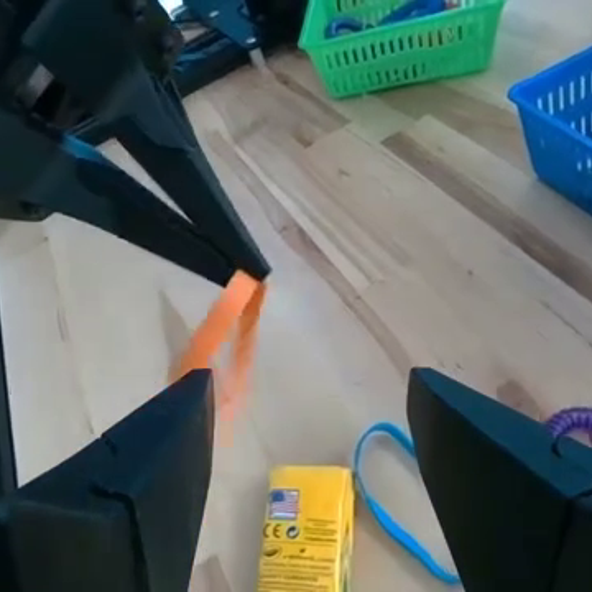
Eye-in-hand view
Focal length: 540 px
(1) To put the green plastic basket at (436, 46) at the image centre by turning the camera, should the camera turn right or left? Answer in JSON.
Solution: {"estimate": "right"}
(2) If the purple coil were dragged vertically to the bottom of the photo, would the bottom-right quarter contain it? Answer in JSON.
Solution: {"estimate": "yes"}
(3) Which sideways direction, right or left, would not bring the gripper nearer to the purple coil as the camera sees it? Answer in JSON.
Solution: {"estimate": "left"}
